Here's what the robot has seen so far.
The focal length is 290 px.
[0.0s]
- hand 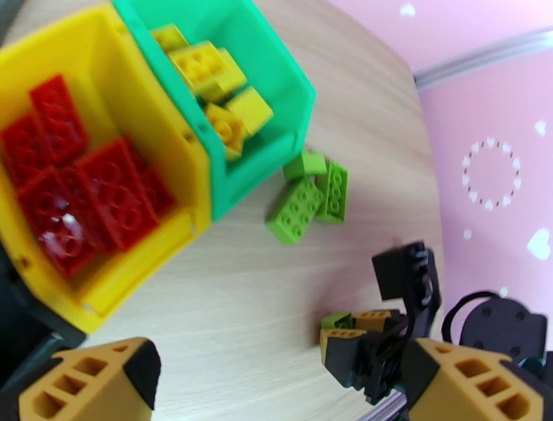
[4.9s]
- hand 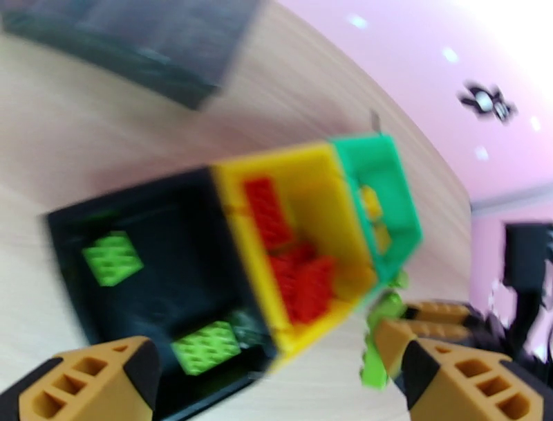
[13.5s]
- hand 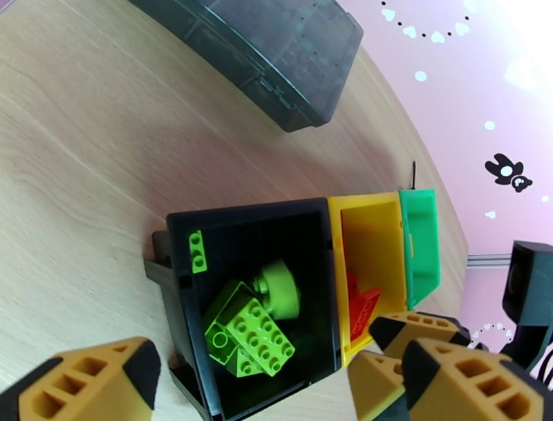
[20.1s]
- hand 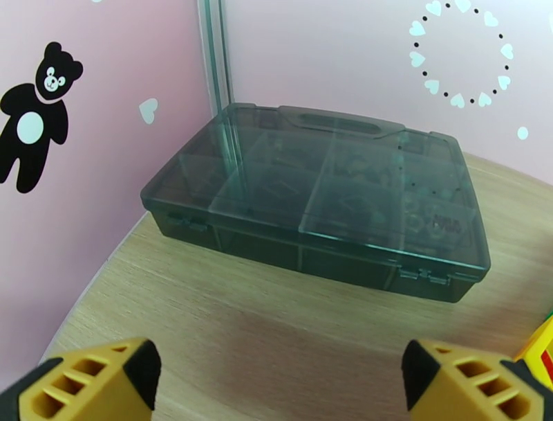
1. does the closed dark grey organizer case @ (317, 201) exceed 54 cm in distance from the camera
no
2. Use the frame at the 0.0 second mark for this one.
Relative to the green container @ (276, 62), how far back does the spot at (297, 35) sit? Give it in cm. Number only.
12.7
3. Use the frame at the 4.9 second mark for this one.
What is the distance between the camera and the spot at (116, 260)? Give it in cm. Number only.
19.0
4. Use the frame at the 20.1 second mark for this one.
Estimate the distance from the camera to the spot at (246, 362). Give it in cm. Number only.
19.0
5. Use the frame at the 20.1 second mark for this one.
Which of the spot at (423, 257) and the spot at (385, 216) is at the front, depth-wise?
spot at (423, 257)
